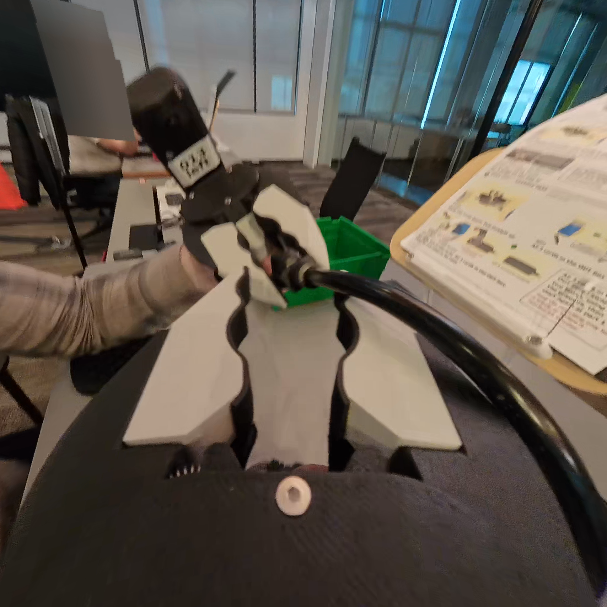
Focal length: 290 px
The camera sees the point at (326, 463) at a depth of 0.359 metres.
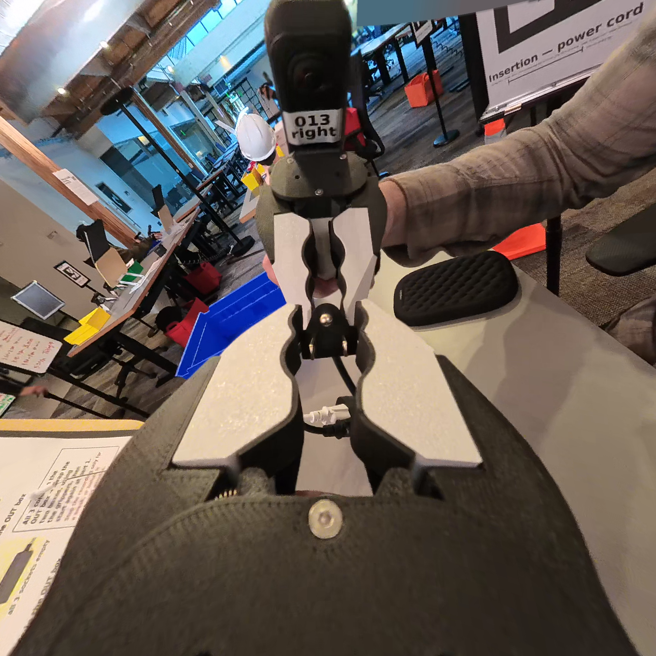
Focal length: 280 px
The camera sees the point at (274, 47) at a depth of 0.139 metres.
